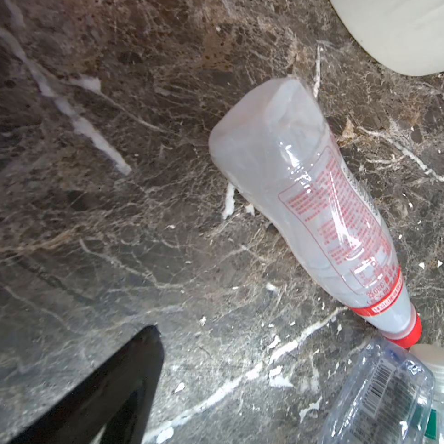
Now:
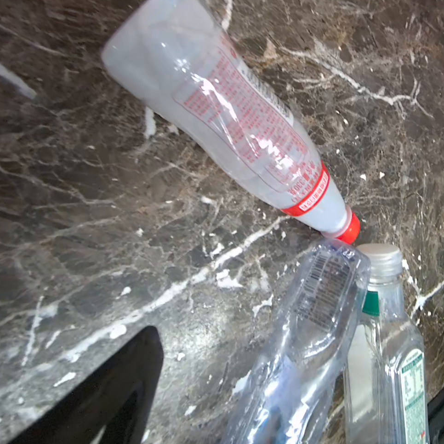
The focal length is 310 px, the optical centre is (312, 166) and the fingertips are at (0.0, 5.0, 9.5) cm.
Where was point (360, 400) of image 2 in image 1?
out of view
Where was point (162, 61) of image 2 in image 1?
[277, 160]
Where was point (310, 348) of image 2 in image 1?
out of view
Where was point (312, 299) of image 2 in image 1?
[373, 422]
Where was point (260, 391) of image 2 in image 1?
out of view
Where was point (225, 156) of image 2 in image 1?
[310, 253]
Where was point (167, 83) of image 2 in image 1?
[276, 181]
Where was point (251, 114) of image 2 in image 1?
[348, 214]
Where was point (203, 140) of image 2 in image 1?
[292, 236]
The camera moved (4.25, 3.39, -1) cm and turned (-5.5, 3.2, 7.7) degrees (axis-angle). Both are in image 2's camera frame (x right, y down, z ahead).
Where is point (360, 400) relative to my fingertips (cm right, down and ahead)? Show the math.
Same point in image 1: out of view, so can't triangulate
Depth by eye: about 27.0 cm
Right of the camera: about 4.2 cm
Down from the camera: about 19.1 cm
Offset = (right, down, depth) - fingertips = (4.2, 19.1, 27.0) - (0.0, 5.0, 9.5) = (4.2, 14.1, 17.5) cm
Between the fingers? no
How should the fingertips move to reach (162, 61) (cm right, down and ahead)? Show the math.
Same point in image 1: (277, 160)
Lens distortion: small
With the camera's turn undone = (277, 160) rotated by (5.5, -3.2, -7.7) degrees = (257, 136)
Disparity in x = 257 - 162 = 95 px
Pixels from centre = 257 - 312 = -55 px
Depth = (focal length * move right - pixels from centre * move ahead) / disparity = (310 * 4.25 - (-55) * (-1)) / 95 = (1317.5 - 55) / 95 = 1262.5 / 95 = 13.3 cm
Right of the camera: about -6.4 cm
Down from the camera: about -4.2 cm
Offset = (right, down, depth) - fingertips = (-6.4, -4.2, 13.3) - (0.0, 5.0, 9.5) = (-6.4, -9.2, 3.8) cm
Between the fingers? no
